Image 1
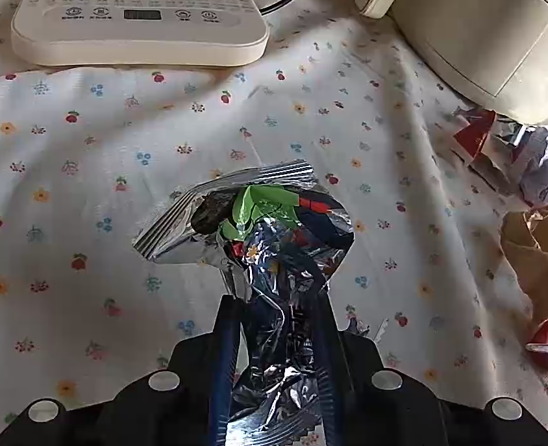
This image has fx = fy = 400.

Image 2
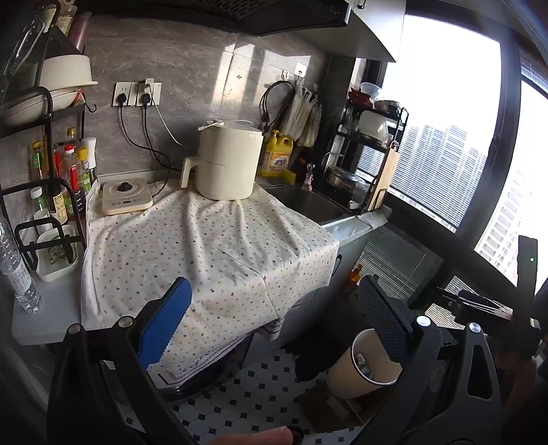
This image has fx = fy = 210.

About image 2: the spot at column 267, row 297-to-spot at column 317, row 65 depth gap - 41.9 cm
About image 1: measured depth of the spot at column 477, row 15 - 28.6 cm
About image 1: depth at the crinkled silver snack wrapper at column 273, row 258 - 11.1 cm
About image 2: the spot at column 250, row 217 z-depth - 67.9 cm
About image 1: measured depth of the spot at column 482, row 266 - 23.0 cm
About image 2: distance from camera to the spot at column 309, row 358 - 114.3 cm
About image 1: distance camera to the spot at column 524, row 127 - 29.8 cm
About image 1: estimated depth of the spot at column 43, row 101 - 18.2 cm
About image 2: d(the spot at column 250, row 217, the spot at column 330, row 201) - 47.7 cm
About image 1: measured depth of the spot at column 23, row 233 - 15.0 cm
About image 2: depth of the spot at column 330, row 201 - 99.2 cm
